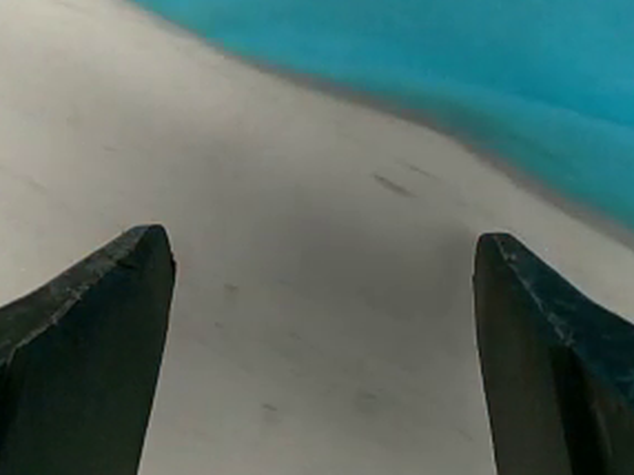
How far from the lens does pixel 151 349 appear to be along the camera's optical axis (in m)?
0.142

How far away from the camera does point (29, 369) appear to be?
0.092 metres

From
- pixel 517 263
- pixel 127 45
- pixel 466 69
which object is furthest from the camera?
pixel 127 45

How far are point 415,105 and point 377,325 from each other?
0.044 metres

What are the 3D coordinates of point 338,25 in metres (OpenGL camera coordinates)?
(0.004, 0.038, -0.153)

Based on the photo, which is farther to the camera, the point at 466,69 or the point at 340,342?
the point at 340,342

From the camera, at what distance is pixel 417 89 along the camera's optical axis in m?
0.153

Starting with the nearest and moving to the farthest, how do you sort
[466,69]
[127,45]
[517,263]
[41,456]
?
[41,456]
[517,263]
[466,69]
[127,45]

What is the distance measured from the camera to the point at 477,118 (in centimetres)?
15.1

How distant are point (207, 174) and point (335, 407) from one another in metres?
0.053

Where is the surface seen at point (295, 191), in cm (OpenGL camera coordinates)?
(-0.4, 0.9, -16.9)

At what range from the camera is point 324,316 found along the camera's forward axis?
0.174 m

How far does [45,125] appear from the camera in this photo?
0.600 feet

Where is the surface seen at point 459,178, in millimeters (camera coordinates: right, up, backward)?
(26, 11, -157)

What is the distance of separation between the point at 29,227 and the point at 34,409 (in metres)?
0.105

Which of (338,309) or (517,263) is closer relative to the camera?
(517,263)

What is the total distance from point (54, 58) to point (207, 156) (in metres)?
0.039

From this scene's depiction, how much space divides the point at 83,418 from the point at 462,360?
8.1 centimetres

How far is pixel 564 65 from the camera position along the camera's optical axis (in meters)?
0.144

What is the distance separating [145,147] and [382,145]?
0.050 metres

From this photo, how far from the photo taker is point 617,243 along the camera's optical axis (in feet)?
0.497

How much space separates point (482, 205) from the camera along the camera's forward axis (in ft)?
0.515
